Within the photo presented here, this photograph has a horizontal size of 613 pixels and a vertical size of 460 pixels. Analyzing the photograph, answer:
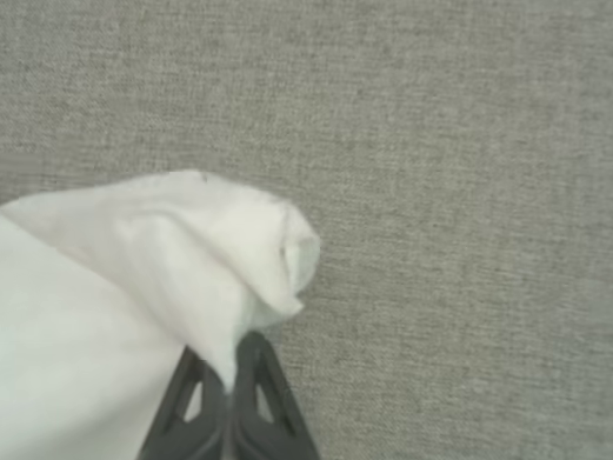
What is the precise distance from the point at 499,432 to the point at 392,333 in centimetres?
3.6

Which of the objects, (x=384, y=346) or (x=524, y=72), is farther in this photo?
(x=524, y=72)

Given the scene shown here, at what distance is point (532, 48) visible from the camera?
7.05 inches

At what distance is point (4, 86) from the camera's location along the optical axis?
16.7 cm

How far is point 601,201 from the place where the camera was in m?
0.168

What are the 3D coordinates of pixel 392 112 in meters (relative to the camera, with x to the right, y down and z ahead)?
(0.023, -0.032, 0.171)

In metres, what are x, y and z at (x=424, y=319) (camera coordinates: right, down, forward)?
(0.030, 0.024, 0.156)

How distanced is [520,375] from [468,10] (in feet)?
0.341

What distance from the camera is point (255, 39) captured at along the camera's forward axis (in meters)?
0.175

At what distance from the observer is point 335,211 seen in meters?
0.162

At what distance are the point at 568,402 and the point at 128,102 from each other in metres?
0.143

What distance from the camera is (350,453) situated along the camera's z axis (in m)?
0.146

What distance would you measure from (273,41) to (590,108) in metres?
0.089

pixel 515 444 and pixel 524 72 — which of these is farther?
pixel 524 72

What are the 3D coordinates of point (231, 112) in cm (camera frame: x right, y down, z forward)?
(-2.2, -3.4, 16.8)

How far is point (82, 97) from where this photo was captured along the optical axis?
167mm

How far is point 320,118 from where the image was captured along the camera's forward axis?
169 millimetres

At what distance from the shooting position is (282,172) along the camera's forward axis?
164mm

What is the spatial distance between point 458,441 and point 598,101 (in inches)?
3.95

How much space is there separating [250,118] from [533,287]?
0.088m
